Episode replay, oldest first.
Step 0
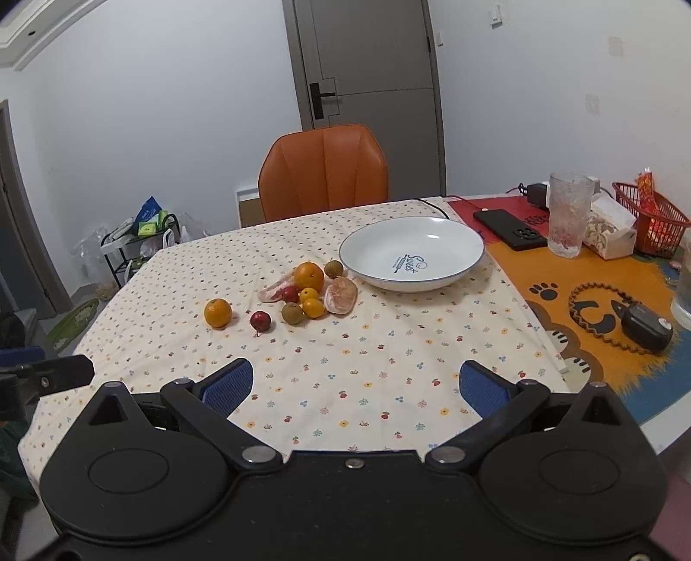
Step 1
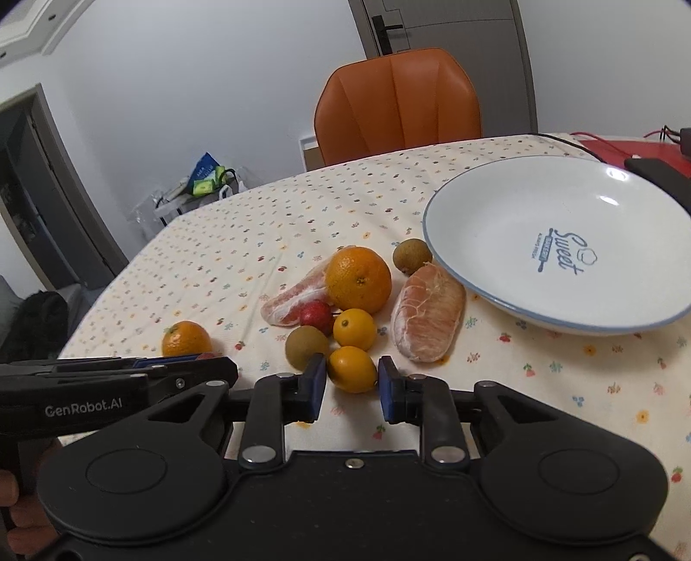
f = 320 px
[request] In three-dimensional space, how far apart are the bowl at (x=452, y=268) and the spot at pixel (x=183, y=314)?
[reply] 24.7 cm.
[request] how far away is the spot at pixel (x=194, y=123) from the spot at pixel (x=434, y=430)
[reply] 227.6 cm.
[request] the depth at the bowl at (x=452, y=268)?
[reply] 16.5 cm.
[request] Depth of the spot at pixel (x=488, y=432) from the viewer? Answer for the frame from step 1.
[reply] 7.1 cm.
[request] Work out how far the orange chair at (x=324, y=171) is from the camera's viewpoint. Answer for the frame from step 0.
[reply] 117.1 cm.
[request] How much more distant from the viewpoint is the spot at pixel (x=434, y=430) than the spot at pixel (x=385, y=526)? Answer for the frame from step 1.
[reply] 2.7 cm.
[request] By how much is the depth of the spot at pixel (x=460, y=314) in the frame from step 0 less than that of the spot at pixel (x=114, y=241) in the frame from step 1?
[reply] 191.9 cm.
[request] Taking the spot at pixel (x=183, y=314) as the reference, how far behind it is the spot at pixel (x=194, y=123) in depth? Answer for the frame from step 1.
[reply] 146.5 cm.
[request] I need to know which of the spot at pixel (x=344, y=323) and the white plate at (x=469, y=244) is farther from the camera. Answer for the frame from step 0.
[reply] The white plate at (x=469, y=244).
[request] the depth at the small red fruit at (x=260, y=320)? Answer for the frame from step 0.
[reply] 38.5 cm.
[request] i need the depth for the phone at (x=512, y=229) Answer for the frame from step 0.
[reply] 52.6 cm.
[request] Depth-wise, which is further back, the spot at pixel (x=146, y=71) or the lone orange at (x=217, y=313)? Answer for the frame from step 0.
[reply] The spot at pixel (x=146, y=71).
